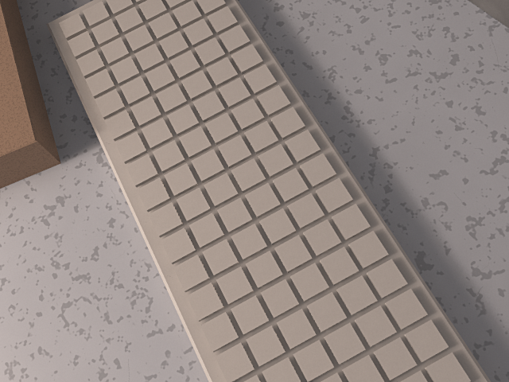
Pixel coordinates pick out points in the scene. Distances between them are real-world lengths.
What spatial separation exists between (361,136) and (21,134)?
8.52 inches

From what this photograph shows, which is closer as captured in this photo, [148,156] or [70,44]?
[148,156]

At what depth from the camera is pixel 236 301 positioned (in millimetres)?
326

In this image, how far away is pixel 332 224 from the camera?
0.335 metres

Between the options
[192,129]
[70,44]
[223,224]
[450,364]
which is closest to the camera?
[450,364]

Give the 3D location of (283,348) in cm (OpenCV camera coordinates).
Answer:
(1.6, 8.5, 31.2)

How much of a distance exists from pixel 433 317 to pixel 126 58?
26.0cm

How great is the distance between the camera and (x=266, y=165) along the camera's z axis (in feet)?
1.154

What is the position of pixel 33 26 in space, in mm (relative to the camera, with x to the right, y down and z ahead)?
(-171, -126, 443)

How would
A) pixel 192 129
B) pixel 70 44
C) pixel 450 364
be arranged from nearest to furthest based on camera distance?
pixel 450 364 → pixel 192 129 → pixel 70 44

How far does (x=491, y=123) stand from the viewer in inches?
14.15

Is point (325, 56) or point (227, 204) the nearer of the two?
point (227, 204)

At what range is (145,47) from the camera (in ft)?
1.319

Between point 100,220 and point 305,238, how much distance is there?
0.443 ft

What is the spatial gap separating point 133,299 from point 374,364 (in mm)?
147

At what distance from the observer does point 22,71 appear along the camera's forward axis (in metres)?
0.393

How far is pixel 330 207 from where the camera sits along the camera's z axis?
336 millimetres

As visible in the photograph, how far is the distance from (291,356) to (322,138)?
0.432ft

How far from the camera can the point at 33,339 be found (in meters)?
0.349

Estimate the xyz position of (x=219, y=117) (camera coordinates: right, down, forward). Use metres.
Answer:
(-0.022, -0.047, 0.369)

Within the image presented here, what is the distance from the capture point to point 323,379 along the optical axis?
11.96 inches

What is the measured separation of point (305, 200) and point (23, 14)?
0.277 meters
